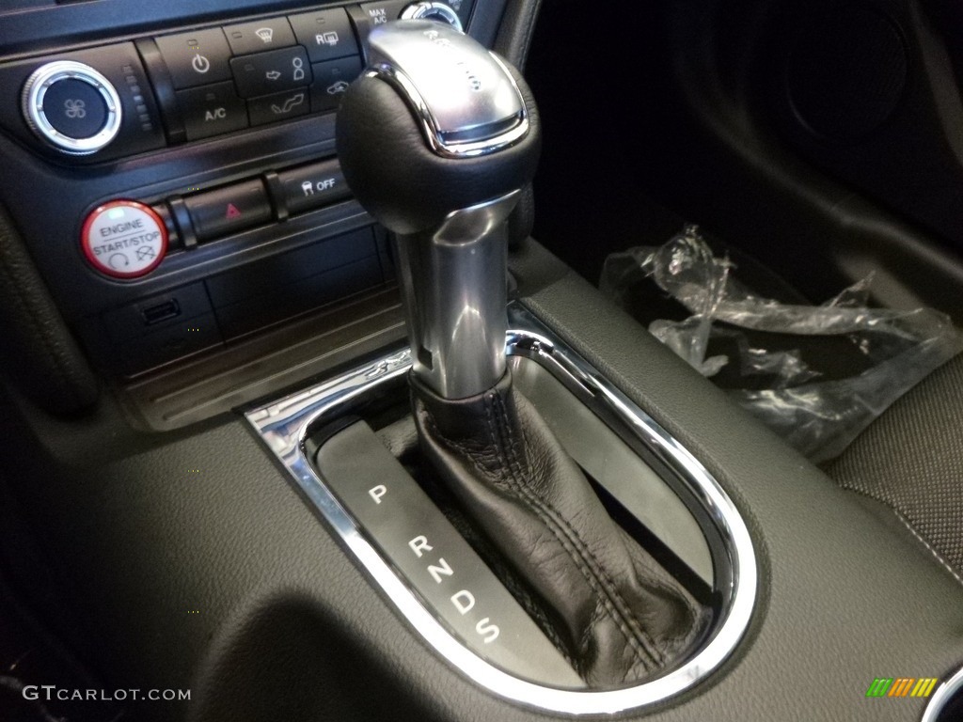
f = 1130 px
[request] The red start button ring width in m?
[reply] 0.033 metres
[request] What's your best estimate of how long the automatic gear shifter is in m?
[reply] 0.250 metres
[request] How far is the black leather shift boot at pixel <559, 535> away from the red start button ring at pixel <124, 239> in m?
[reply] 0.199 metres
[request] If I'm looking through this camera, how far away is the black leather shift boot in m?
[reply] 0.426 metres
